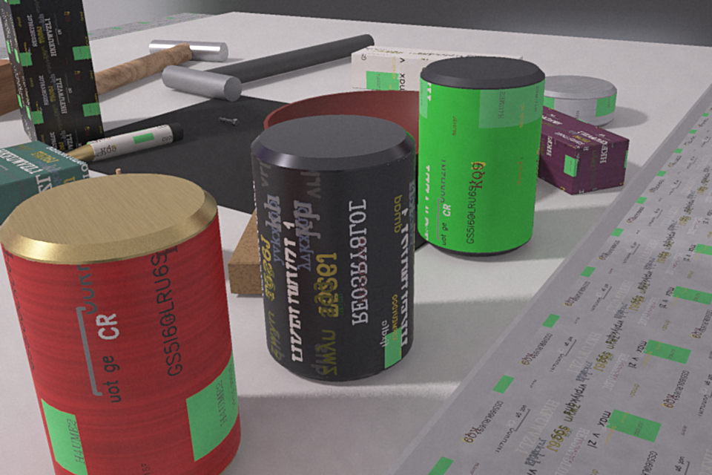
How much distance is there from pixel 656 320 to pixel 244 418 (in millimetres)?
1589

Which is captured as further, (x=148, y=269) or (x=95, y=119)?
(x=95, y=119)

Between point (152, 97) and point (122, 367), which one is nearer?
point (122, 367)

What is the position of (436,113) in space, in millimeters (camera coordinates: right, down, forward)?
(47, -72, 440)

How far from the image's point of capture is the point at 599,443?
1.354 metres

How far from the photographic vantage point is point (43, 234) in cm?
24.4

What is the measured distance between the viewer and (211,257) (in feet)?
0.868

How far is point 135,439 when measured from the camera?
264 millimetres

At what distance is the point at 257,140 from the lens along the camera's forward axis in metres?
0.335

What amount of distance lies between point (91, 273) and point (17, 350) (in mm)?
180

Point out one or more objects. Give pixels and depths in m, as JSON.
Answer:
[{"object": "marker", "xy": [129, 142], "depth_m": 0.664}, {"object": "can", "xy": [336, 243], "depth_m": 0.320}]

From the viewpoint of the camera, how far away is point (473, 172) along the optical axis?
17.35 inches

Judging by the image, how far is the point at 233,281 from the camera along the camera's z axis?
0.426 metres

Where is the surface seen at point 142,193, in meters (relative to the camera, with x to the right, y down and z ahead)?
(-0.078, -0.016, 0.276)

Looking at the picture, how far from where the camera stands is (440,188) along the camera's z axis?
0.455 metres

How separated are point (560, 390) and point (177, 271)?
4.475ft

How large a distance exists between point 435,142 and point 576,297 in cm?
149.0

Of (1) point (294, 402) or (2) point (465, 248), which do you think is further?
(2) point (465, 248)
